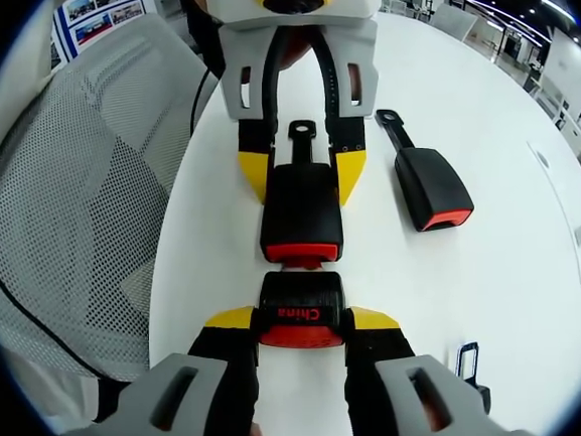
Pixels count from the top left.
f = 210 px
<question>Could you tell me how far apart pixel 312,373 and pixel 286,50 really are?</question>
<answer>Around 215 millimetres.</answer>
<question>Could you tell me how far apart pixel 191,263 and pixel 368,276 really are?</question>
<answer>Around 137 millimetres.</answer>
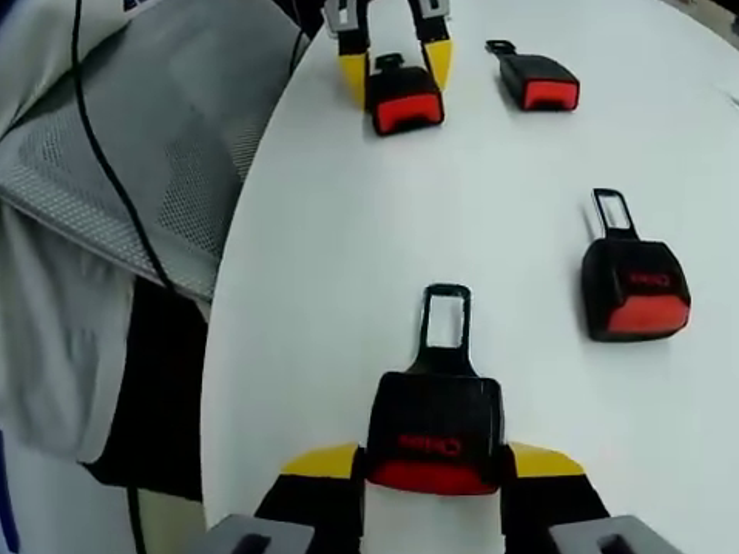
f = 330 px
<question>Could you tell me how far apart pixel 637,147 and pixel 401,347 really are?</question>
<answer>Around 245 millimetres.</answer>
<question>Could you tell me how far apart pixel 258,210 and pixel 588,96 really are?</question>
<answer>Around 306 millimetres.</answer>
